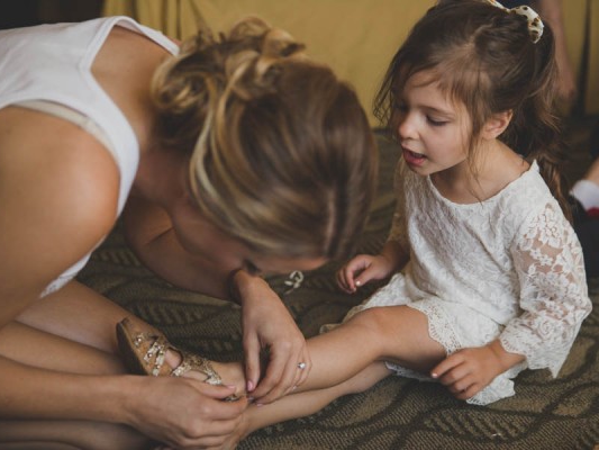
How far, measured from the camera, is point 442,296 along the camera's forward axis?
1299mm

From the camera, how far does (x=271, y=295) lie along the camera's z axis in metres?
1.12

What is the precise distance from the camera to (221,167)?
0.77 metres

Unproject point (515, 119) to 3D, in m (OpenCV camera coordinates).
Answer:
(0.37, -0.18, 1.28)

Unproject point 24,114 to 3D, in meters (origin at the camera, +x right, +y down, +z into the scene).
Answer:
(-0.29, -0.12, 0.80)

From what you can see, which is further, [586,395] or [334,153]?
[586,395]

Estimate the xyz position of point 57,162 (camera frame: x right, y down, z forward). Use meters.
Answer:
(-0.25, -0.06, 0.77)

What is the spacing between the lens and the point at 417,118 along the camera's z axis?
1.18 metres

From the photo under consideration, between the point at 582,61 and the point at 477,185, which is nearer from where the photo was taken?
the point at 477,185

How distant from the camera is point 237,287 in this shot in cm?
115

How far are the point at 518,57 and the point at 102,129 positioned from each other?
68 centimetres

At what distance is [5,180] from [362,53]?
6.20 ft

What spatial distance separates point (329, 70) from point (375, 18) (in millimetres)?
1746

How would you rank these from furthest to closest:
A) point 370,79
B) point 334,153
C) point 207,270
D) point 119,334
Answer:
point 370,79
point 207,270
point 119,334
point 334,153

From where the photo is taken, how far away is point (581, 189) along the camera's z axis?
6.03 feet

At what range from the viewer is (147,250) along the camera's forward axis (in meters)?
1.26

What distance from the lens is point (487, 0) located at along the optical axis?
1.22 meters

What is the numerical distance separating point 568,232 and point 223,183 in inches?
26.0

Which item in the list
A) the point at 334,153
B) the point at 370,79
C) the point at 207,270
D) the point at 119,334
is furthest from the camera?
the point at 370,79

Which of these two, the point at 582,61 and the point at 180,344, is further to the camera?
the point at 582,61

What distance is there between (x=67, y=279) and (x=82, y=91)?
0.23 m

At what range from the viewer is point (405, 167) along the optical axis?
4.56 ft

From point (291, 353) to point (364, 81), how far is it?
5.40 feet
